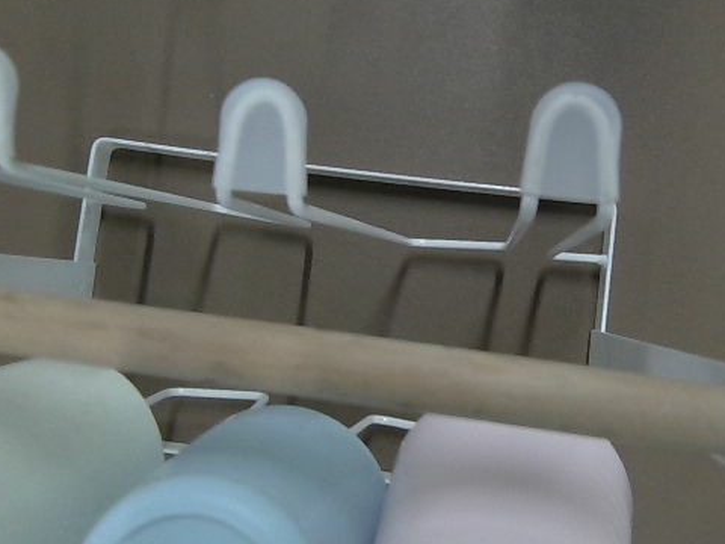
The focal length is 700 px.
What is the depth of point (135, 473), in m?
0.210
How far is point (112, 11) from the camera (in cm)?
32.0
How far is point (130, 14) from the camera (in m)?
0.320
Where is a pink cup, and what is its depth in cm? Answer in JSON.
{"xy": [496, 537], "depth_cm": 15.8}
